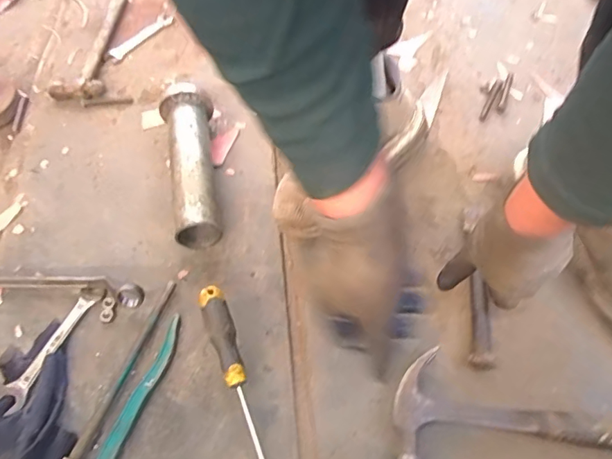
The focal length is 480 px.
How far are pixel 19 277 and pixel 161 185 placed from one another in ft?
0.725

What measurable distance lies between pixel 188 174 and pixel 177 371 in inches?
9.98

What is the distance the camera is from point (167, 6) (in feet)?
3.174

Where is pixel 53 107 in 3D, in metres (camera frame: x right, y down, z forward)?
(-0.427, -0.206, 0.831)

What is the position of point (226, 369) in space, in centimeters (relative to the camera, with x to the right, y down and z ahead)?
(-8.5, 15.2, 52.8)

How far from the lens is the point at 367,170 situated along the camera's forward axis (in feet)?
1.094

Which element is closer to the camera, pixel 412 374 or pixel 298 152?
pixel 298 152

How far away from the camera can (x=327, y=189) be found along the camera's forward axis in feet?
1.084

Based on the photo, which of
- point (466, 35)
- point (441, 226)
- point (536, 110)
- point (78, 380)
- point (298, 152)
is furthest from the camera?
point (466, 35)

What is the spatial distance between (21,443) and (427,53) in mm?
809

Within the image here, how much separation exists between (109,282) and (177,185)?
0.494ft

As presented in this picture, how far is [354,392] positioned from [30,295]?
1.427ft

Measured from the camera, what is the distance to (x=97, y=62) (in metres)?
0.870

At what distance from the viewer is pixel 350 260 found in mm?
357

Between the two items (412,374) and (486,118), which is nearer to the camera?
(412,374)

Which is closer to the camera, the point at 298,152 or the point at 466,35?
the point at 298,152

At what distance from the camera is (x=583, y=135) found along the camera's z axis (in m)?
0.324

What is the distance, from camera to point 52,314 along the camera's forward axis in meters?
0.625

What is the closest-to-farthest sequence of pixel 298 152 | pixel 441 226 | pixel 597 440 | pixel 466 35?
1. pixel 298 152
2. pixel 597 440
3. pixel 441 226
4. pixel 466 35

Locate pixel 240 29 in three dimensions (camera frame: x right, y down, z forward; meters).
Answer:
(-0.035, -0.107, 0.261)

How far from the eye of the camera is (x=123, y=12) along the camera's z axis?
37.81 inches

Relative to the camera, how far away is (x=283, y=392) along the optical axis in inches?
21.76

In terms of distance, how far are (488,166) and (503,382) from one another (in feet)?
1.029
